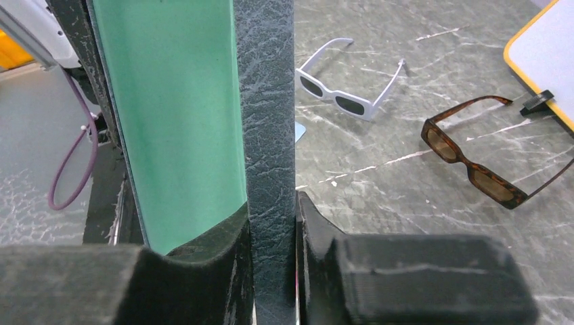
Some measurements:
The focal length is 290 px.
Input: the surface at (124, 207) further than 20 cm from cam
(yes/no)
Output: yes
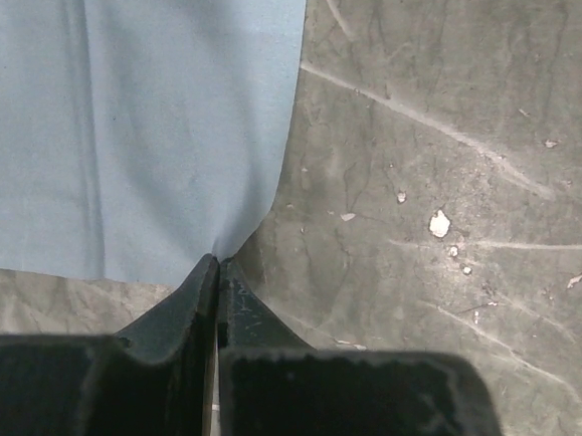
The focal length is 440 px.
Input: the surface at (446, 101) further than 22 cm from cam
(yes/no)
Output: no
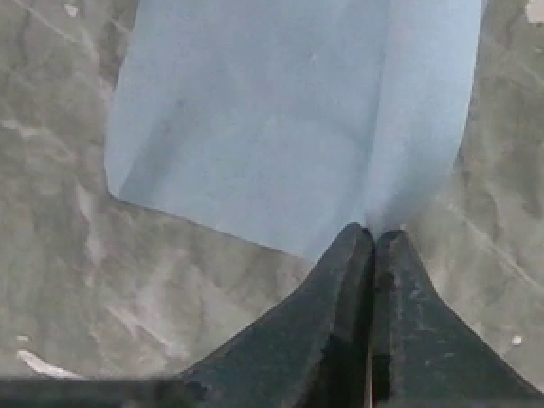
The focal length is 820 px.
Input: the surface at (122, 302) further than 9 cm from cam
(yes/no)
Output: yes
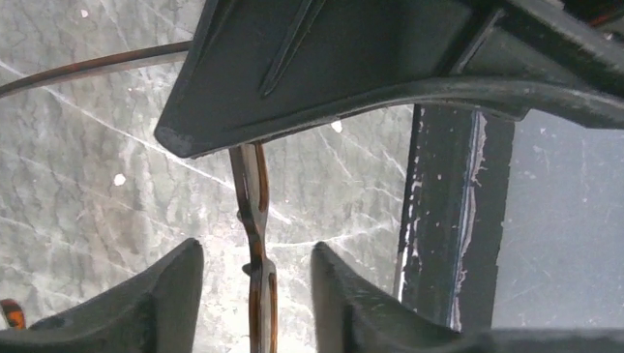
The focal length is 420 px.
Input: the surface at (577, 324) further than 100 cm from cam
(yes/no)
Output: no
